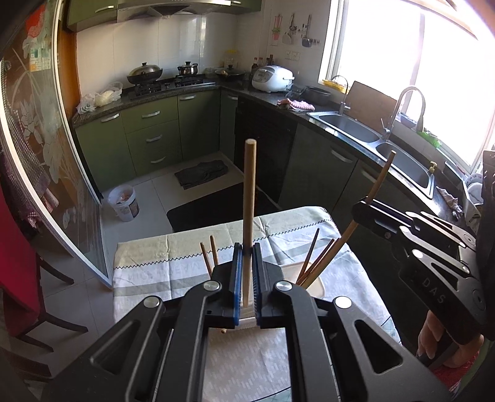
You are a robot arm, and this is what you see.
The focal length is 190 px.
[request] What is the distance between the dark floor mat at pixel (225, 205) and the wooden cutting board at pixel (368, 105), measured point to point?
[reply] Best guess: 133 cm.
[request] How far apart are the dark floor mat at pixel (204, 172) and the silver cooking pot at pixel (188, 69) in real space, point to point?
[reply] Approximately 103 cm.
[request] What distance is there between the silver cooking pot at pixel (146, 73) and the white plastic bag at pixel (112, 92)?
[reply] Roughly 35 cm.
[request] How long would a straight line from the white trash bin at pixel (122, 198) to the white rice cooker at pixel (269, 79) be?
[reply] Approximately 147 cm.
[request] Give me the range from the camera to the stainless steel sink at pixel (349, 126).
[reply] It's about 107 cm away.
